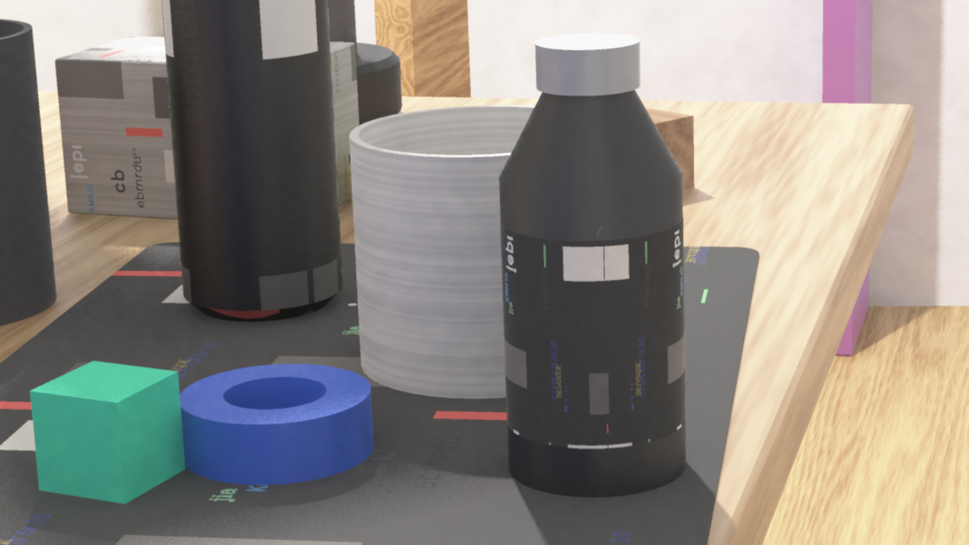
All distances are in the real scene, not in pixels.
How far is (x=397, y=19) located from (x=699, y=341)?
197.8 centimetres

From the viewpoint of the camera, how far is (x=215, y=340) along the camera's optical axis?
0.79 m

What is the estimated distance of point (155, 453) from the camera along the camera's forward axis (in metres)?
0.64

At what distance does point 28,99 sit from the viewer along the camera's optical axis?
81.8 centimetres

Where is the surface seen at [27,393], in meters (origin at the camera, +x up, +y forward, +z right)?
(-0.041, 0.732, -0.156)

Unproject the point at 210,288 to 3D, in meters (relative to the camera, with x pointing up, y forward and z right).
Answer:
(-0.006, 0.803, -0.102)

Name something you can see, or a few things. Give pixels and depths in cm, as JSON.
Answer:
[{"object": "bottle", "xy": [593, 280], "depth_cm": 60.2}, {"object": "block", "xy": [107, 431], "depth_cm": 62.3}]

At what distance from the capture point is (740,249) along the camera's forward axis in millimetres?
886

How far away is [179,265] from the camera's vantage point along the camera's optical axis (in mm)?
893

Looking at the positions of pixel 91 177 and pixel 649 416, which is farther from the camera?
pixel 91 177

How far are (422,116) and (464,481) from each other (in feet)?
0.58

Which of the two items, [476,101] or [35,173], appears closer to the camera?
[35,173]

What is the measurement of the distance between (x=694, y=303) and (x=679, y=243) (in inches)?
7.72

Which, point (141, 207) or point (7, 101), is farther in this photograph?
point (141, 207)

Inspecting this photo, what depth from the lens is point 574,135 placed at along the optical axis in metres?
0.60

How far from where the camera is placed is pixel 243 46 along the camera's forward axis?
774 millimetres

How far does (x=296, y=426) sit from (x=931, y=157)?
2.98m

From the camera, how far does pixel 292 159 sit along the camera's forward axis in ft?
2.59
